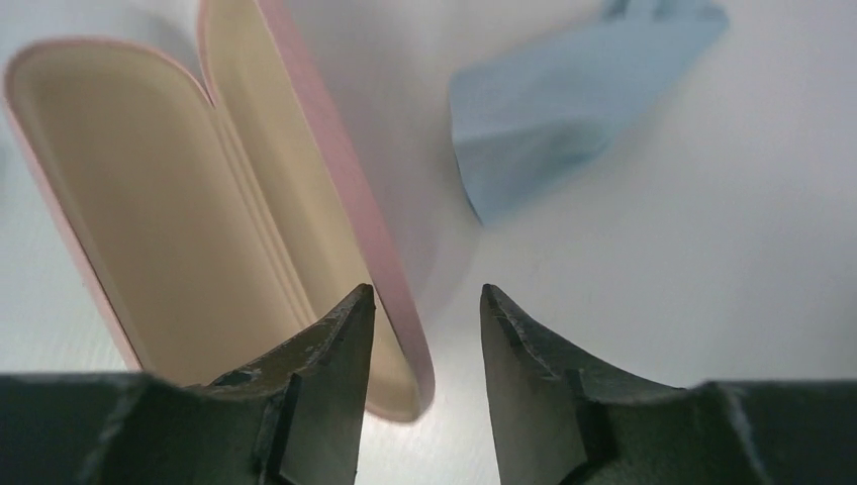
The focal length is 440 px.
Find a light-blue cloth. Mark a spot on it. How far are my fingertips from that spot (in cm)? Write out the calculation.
Where the fingertips would meet: at (426, 293), depth ≈ 14.9 cm
Light-blue cloth: at (546, 101), depth ≈ 16.5 cm
Forward = object depth − fingertip depth = 16.5 − 14.9 = 1.6 cm
Right of the fingertips ≈ 4.5 cm
Down from the fingertips ≈ -7.1 cm
Distance = √(forward² + right² + down²) = √(1.6² + 4.5² + (-7.1)²) = 8.6 cm
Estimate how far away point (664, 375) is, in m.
0.193
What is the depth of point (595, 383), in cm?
7.1
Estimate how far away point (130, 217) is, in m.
0.140
